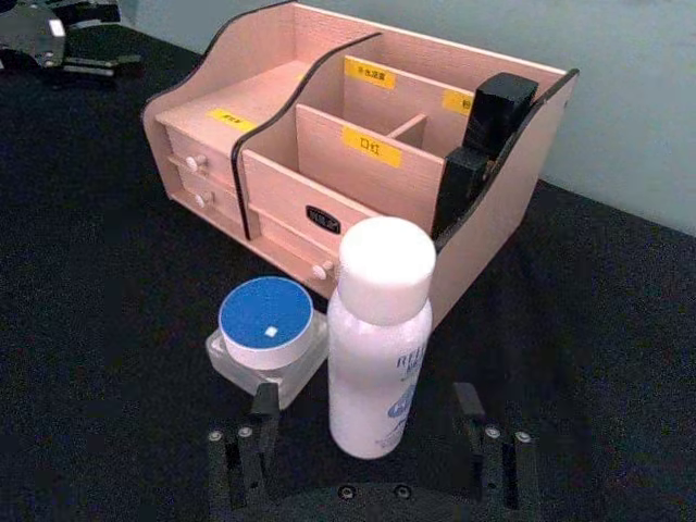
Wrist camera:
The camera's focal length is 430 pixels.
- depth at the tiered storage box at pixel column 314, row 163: 34.7 centimetres.
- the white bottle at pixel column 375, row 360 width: 4.0 centimetres.
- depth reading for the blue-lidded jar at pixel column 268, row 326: 23.7 centimetres.
